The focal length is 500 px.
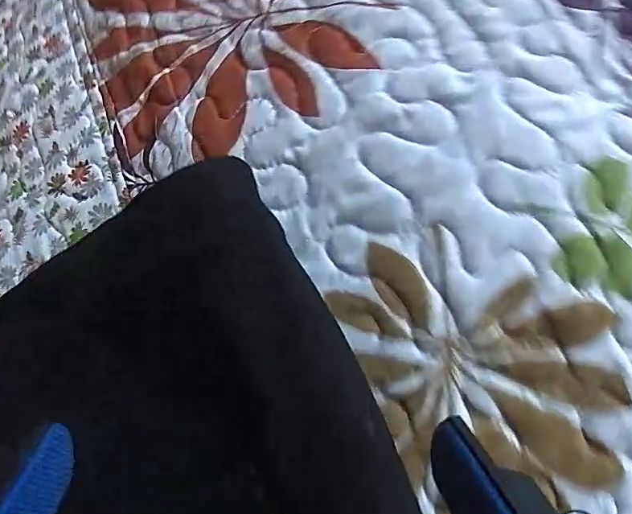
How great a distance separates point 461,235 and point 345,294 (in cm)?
5.1

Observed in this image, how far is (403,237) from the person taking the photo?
19.1cm

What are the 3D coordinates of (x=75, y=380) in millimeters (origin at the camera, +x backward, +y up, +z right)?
(-190, -52, -102)

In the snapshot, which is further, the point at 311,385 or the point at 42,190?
the point at 42,190

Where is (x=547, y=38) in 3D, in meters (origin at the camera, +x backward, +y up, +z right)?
(-0.188, 0.097, 0.104)

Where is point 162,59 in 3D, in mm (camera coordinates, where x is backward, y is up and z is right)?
(-233, 103, -76)

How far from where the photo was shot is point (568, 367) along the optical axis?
0.169 metres

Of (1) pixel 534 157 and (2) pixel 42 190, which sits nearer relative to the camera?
(1) pixel 534 157

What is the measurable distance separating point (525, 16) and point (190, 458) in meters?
0.236

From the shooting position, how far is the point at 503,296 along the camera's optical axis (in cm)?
18.0

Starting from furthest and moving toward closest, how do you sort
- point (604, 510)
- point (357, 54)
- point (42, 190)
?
point (42, 190) > point (357, 54) > point (604, 510)

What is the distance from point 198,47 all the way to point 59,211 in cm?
11.3

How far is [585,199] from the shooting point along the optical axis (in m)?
0.177

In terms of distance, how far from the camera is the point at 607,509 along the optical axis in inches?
6.03

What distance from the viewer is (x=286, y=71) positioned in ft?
0.691

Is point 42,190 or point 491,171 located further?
point 42,190

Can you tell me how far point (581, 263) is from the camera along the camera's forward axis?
174 mm

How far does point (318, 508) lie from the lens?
16.3cm

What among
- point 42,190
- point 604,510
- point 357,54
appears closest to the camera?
point 604,510

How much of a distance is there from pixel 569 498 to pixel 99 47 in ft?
1.053

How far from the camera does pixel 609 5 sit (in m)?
0.182

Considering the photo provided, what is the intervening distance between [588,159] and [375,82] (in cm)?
9.5

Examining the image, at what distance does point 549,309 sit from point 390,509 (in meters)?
0.095
